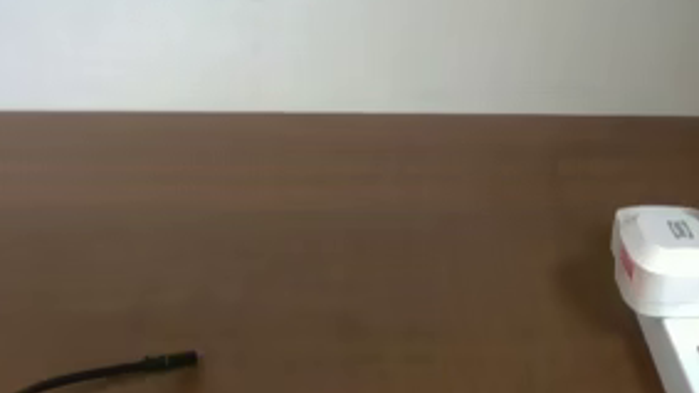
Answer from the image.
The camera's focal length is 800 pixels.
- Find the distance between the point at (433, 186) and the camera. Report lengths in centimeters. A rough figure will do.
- 52 cm
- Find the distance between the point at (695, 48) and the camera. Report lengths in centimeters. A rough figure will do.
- 59 cm
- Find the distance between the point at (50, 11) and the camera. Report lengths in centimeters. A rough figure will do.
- 60 cm
